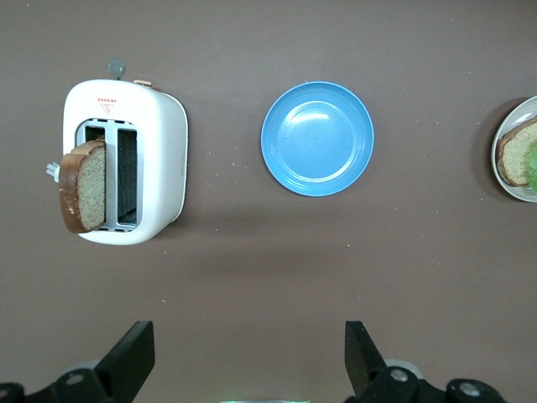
For the toaster at x=143, y=123 to be kept by the crop, which half of the frame should be trimmed off, left or right? Answer: right
To keep the toaster at x=143, y=123 in the shot while discarding one half, right or left, which half goes? Answer: right
If the photo is rotated 90 degrees clockwise, which ends up farther right: the toaster at x=143, y=123 or the top bread slice at x=82, y=205? Answer: the toaster
Which half of the frame is the better place to drop a tool that must not touch the top bread slice at x=82, y=205, left or right? Answer: right
